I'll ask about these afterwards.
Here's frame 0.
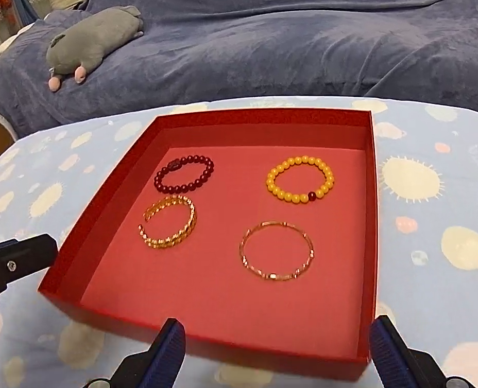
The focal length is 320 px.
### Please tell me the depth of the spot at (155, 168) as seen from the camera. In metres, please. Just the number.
0.370

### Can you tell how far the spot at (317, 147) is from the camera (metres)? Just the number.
0.336

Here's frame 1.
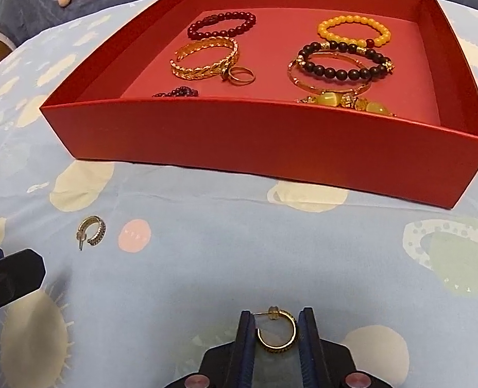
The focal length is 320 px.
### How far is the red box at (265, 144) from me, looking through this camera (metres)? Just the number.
0.143

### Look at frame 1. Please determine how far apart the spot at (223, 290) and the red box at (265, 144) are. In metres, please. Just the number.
0.067

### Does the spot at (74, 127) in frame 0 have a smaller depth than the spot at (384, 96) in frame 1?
Nope

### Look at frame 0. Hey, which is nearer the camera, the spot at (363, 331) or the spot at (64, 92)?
spot at (363, 331)

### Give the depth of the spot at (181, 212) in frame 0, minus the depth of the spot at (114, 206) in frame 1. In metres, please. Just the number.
0.134

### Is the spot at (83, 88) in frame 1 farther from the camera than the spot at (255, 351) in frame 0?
Yep

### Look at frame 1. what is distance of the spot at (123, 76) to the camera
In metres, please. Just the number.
0.240

